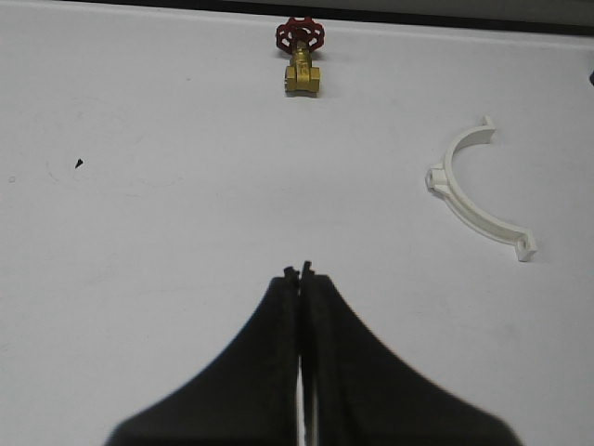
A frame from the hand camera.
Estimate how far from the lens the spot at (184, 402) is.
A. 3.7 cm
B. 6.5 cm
B.
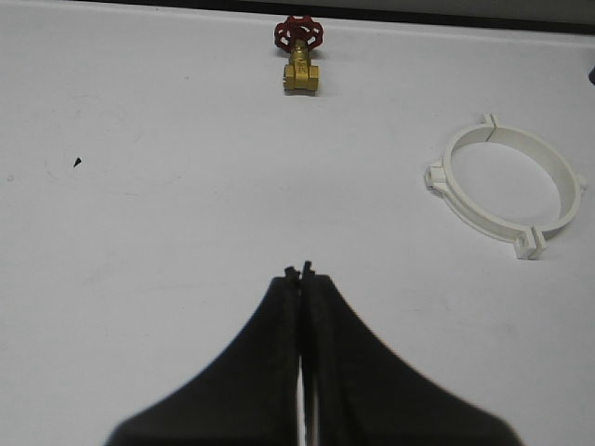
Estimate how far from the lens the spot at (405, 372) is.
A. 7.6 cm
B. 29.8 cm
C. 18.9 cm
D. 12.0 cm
A.
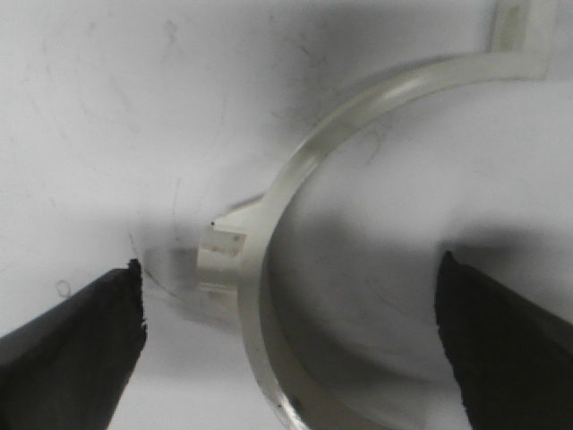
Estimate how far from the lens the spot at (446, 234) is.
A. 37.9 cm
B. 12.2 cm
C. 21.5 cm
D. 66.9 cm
B.
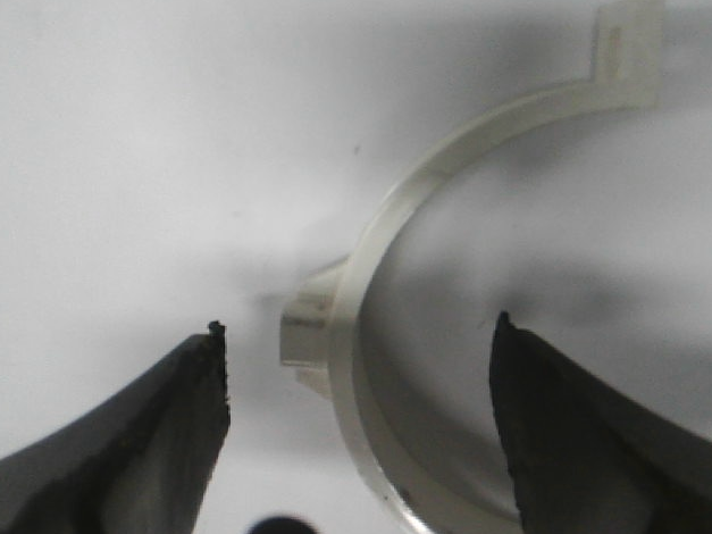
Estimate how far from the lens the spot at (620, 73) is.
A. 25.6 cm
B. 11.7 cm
B.
